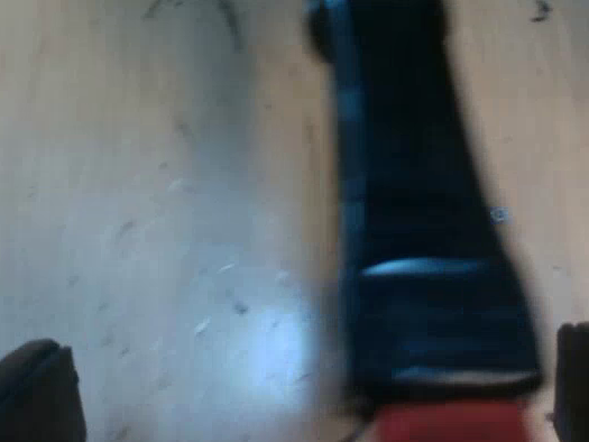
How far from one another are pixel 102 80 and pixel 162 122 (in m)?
0.029

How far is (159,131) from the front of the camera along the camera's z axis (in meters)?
0.255

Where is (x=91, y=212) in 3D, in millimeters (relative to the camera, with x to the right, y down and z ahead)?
(-73, -3, 246)

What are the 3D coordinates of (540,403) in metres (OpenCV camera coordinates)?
(0.082, 0.061, 0.228)

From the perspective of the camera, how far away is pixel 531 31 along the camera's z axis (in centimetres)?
26.8

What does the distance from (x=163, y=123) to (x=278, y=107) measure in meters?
0.044

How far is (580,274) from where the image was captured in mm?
240

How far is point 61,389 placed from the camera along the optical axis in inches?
4.36

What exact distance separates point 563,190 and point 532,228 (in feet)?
0.063

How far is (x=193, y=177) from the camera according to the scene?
251mm

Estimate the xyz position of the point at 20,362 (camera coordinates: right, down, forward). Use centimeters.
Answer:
(-4.1, 2.1, 10.3)

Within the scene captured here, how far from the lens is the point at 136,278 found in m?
0.240

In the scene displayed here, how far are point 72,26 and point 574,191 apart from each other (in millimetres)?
200

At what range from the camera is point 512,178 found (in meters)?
0.250

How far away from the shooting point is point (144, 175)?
0.822 ft

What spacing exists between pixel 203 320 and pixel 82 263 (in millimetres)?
48

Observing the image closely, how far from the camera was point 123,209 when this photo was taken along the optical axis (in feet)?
0.810

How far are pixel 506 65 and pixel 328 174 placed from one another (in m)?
0.082
